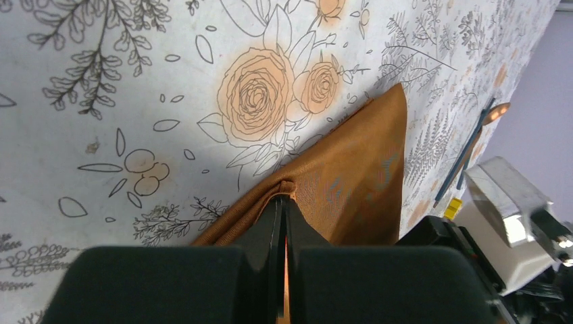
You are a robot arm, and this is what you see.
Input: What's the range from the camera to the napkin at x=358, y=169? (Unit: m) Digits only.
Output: 0.193
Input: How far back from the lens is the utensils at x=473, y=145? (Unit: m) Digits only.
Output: 0.492
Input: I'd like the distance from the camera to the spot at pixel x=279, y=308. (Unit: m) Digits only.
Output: 0.083
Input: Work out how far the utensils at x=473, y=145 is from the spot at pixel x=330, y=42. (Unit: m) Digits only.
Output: 0.464
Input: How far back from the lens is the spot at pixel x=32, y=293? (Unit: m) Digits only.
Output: 0.086
